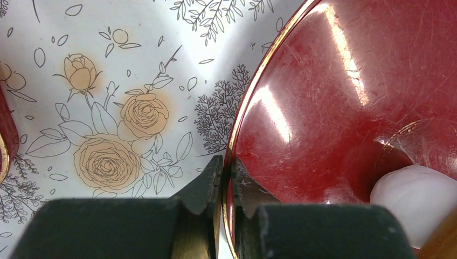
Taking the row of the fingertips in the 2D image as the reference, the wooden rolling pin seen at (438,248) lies below it.
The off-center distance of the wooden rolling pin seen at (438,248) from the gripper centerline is 128 millimetres right.
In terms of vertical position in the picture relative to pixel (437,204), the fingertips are further up.
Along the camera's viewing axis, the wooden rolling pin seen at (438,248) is 138 millimetres out.
